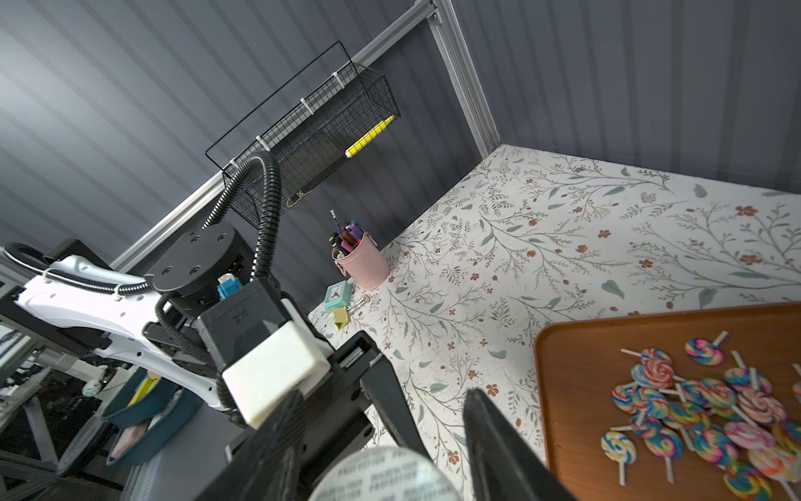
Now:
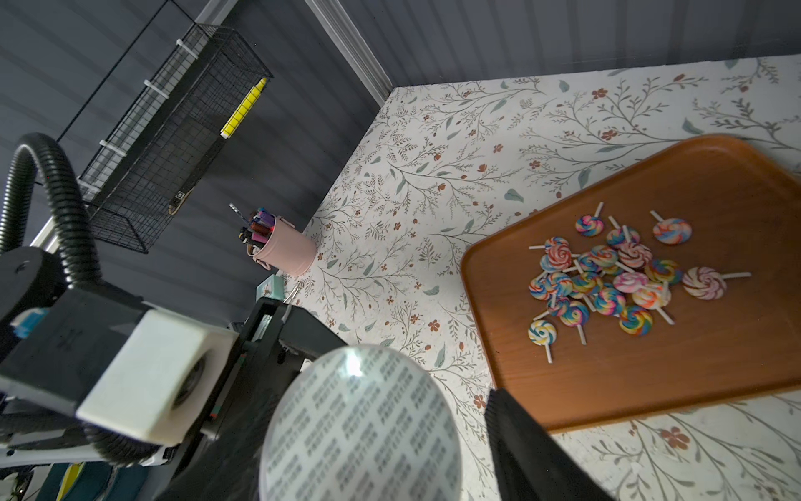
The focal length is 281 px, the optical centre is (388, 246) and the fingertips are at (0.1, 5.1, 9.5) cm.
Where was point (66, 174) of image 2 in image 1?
[277, 183]
